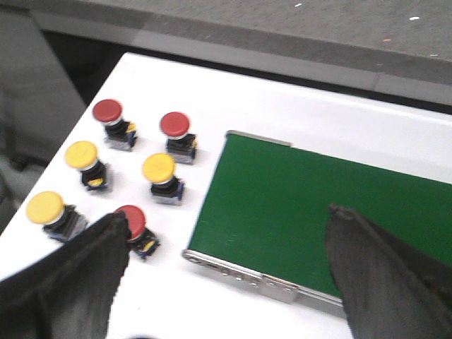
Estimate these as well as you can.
**Edge to edge, how wide is the yellow button @ (44, 207), in centimeters? Tell me briefly.**
About 3.8 cm, judging by the image.

**What's the minimum gripper opening that fits around the red button @ (107, 111), in centimeters? Answer in a sentence.**
I'd estimate 3.6 cm.

**Estimate the distance between the camera and the red button @ (107, 111). Report lengths in centimeters. Tell me briefly.**
43.7 cm from the camera.

**What's the range from the camera to the yellow button @ (44, 207), in centimeters? Tell me briefly.**
36.4 cm, roughly.

